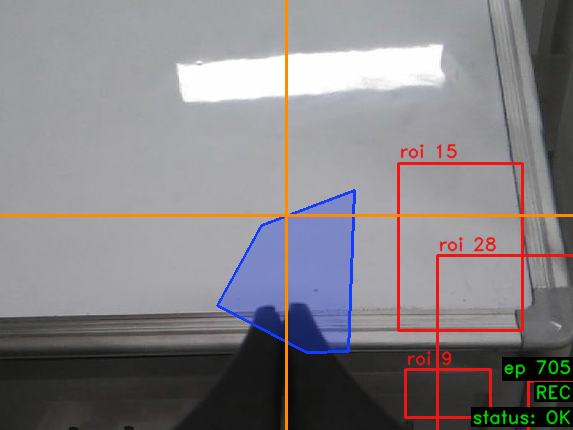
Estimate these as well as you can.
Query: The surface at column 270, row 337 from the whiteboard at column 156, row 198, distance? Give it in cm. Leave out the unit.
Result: 21.1
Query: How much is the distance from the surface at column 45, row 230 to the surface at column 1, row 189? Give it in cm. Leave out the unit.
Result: 3.8
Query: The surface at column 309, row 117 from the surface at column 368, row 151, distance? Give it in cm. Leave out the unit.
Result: 4.2
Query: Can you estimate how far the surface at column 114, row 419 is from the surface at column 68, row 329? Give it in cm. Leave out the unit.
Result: 12.1
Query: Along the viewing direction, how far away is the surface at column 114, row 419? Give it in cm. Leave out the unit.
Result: 35.7
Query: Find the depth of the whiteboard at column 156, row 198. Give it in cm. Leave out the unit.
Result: 29.0
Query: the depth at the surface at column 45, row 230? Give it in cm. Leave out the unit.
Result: 28.6
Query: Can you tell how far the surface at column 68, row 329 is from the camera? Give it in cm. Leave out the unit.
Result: 27.0
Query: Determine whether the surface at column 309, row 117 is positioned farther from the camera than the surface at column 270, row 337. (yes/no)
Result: Yes.
